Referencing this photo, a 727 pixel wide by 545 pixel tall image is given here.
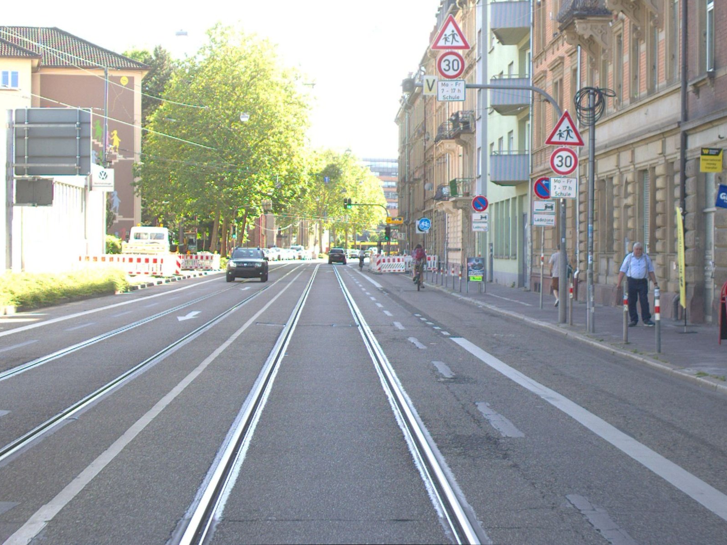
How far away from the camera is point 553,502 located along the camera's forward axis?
950cm

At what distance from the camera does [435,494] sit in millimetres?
9856

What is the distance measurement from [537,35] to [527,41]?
5.16ft

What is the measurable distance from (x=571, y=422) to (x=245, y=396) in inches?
141

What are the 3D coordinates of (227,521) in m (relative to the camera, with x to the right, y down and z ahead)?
(-0.76, 1.39, 8.74)

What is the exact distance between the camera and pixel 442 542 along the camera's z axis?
8.15 m

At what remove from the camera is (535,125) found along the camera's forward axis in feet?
198

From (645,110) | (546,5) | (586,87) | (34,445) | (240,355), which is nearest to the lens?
(34,445)

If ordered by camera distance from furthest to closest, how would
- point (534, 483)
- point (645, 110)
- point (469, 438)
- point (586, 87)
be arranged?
point (586, 87) → point (645, 110) → point (469, 438) → point (534, 483)

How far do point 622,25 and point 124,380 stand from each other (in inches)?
1028

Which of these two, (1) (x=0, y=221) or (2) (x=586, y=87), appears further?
(1) (x=0, y=221)

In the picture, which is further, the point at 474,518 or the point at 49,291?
the point at 49,291

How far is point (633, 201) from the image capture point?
39530mm

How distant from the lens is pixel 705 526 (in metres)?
8.94

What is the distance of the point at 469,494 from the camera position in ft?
32.0

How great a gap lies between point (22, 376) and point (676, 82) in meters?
20.7

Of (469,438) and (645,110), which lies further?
(645,110)

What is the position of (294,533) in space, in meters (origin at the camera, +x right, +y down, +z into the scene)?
(-0.37, 1.40, 8.41)

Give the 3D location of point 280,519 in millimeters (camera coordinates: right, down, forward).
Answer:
(-472, 1395, 8854)

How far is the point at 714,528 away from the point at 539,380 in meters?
9.88

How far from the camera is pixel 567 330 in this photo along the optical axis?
30586 mm

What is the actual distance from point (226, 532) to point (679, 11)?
91.8 feet

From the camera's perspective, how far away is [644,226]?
37.7 m
